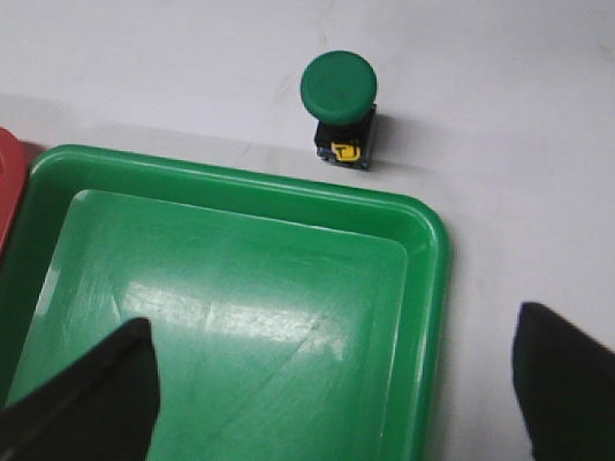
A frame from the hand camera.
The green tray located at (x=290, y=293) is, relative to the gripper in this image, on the left.
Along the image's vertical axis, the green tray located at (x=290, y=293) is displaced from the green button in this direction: down.
